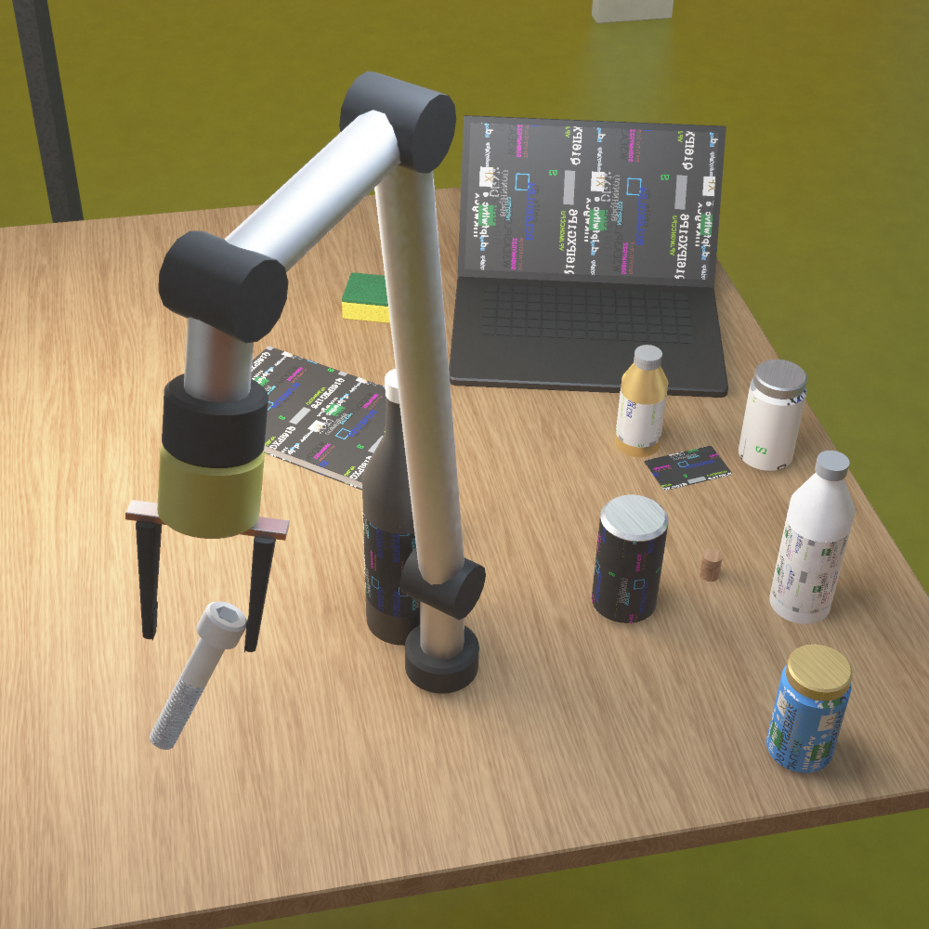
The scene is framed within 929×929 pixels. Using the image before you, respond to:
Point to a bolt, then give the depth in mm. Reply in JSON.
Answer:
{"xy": [211, 646], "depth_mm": 1030}

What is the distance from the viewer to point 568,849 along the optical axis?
1290mm

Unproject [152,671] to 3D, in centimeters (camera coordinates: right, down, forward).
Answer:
(-30.1, 19.9, 143.5)

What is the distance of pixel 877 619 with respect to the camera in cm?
150.8

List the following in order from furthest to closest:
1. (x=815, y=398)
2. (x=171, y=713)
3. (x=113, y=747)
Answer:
(x=815, y=398) → (x=113, y=747) → (x=171, y=713)

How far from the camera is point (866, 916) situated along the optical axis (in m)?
2.23

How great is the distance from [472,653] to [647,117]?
302.7 cm

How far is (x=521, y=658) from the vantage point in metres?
1.46

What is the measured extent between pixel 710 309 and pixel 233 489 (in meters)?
1.08

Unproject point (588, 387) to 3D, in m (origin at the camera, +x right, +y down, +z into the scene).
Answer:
(0.148, -0.092, 1.781)

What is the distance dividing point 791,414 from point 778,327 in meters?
1.83

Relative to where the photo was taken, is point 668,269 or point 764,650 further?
point 668,269

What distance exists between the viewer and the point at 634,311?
6.222ft

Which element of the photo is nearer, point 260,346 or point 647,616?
point 647,616

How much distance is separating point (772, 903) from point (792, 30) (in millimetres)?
3176

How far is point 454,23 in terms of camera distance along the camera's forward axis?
4617 mm

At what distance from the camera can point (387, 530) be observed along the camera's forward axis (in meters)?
1.37

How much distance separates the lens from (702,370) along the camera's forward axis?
1805 mm
